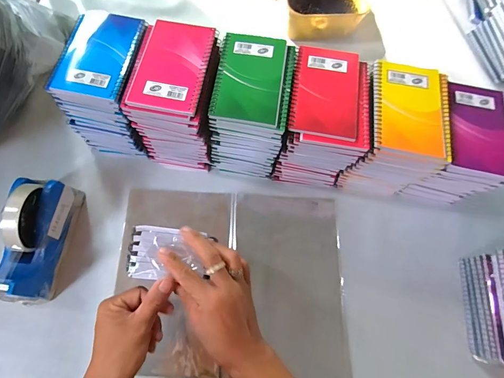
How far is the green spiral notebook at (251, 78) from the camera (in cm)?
39.7
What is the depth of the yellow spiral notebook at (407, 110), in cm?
39.8
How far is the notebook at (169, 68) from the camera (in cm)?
38.9
